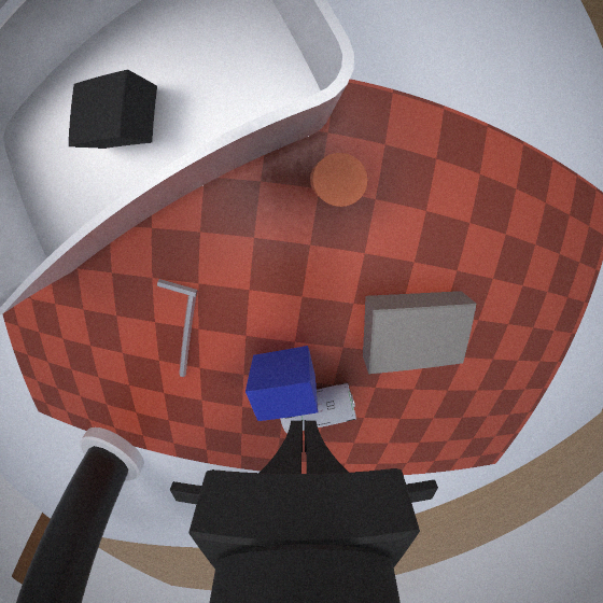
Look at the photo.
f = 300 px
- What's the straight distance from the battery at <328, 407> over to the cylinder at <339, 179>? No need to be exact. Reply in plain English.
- The vector from the battery at <328, 407> to the cylinder at <339, 179> has a length of 170 millimetres.
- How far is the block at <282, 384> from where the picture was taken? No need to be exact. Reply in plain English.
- The distance from the camera to the block at <282, 384> is 197 millimetres.
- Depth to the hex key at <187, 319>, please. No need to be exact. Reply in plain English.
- The range from the camera to the hex key at <187, 319> is 221 millimetres.
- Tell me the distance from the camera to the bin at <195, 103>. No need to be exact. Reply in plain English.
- The distance between the lens and the bin at <195, 103> is 160 millimetres.
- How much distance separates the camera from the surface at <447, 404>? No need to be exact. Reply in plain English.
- Along the camera's viewing axis, the surface at <447, 404> is 270 millimetres out.
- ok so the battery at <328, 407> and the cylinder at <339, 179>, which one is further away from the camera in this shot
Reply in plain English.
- Of the battery at <328, 407> and the cylinder at <339, 179>, the more remote from the camera is the battery.
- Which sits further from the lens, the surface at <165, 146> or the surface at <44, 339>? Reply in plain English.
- In this photo, of the surface at <44, 339> and the surface at <165, 146>, the more distant one is the surface at <44, 339>.
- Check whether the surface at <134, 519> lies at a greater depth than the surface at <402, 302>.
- Yep.
